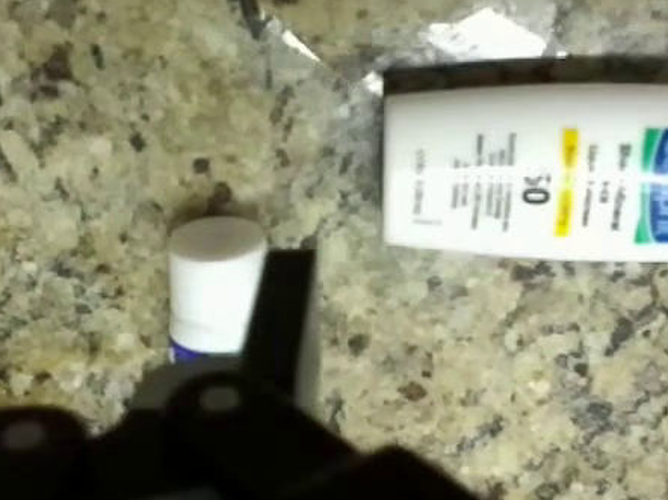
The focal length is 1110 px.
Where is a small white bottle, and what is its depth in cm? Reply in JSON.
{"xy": [618, 172], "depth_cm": 25.0}
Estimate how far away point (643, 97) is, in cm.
25.0
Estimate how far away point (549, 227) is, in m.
0.255
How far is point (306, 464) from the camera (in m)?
0.101
